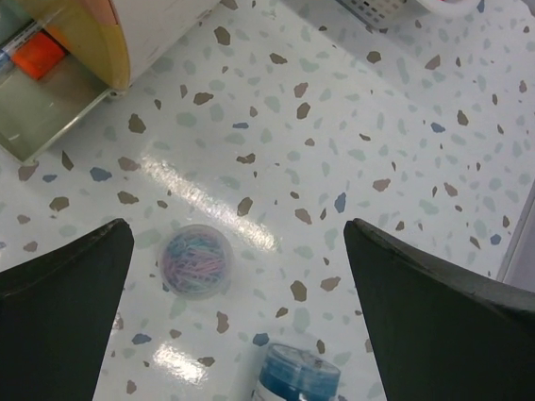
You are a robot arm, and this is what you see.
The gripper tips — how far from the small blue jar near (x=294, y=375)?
Around 202 mm.
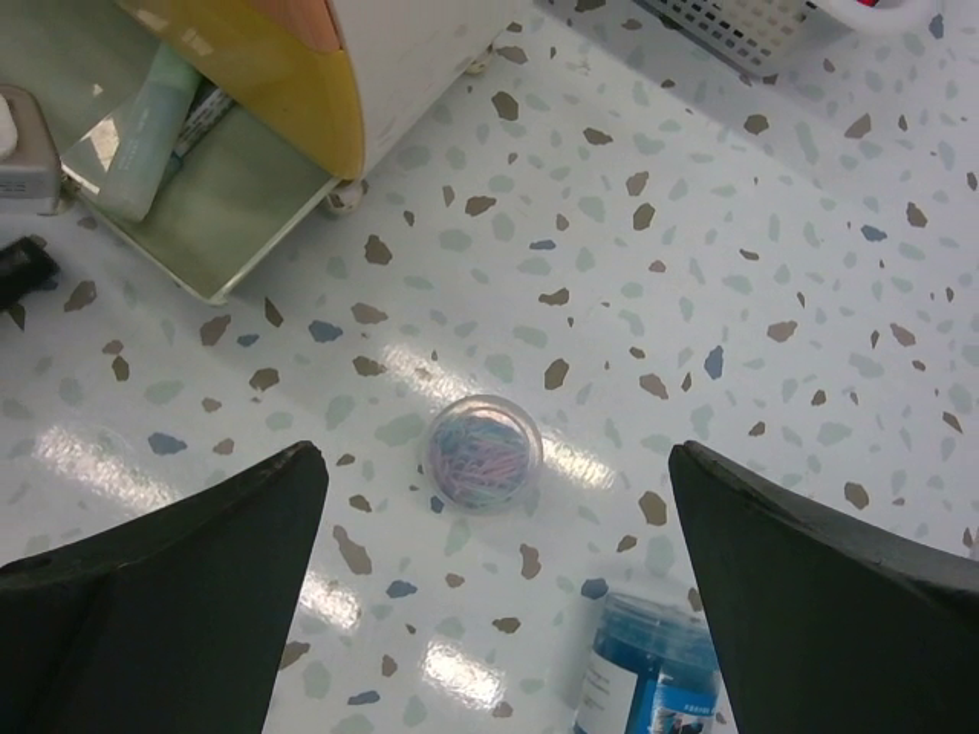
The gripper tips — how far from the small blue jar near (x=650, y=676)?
Around 193 mm.
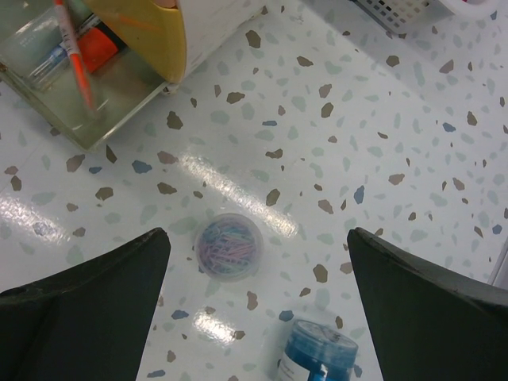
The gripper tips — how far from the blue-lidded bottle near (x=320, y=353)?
Around 181 mm.
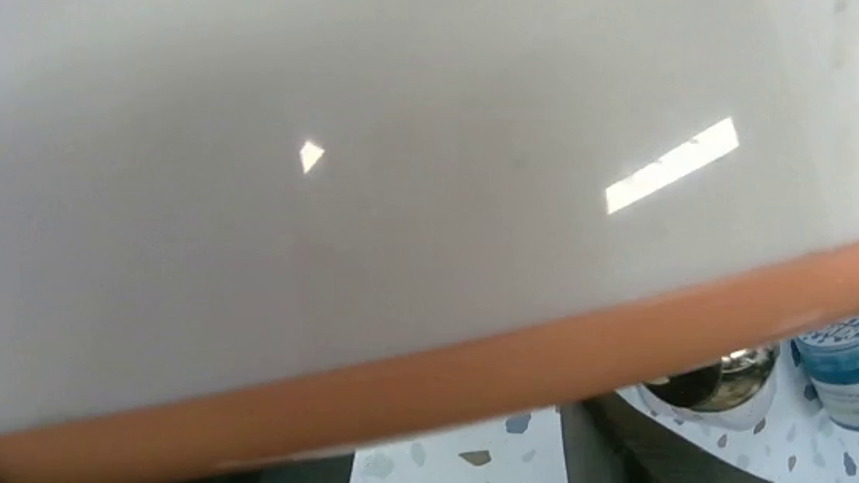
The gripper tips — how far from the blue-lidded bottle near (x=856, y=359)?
Around 338 mm.
